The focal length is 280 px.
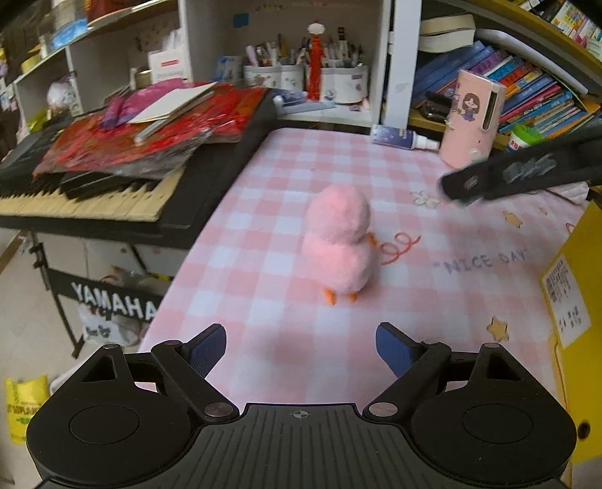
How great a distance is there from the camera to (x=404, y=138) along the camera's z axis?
0.414 metres

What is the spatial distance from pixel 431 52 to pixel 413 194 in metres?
0.333

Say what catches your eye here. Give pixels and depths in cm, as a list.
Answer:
- Yamaha keyboard [94,195]: 31.4 cm
- pink plush duck [341,241]: 19.0 cm
- green-lidded jar [525,138]: 32.1 cm
- pink case [470,123]: 33.2 cm
- spray bottle [398,136]: 41.5 cm
- pink checked tablecloth [286,181]: 35.0 cm

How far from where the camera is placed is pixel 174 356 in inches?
3.32

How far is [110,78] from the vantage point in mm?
579

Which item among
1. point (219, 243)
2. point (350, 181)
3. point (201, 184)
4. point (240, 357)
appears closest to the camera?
point (240, 357)

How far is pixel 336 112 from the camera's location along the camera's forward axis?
54.8cm

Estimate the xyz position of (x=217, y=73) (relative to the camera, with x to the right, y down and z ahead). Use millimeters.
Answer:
(-194, -428, 521)

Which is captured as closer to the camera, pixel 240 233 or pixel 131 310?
pixel 240 233

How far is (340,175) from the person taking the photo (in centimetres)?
36.2

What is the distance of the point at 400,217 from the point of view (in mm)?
303

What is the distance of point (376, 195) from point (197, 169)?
0.225 m

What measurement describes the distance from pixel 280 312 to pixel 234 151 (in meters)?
0.232

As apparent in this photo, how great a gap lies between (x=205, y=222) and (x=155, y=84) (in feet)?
1.371

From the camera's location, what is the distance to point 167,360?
0.081 meters

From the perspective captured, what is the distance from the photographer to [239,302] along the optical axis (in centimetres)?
22.6

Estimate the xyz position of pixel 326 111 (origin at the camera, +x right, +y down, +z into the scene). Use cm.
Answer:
(5.3, -32.0, 54.6)

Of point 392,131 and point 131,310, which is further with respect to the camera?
point 131,310
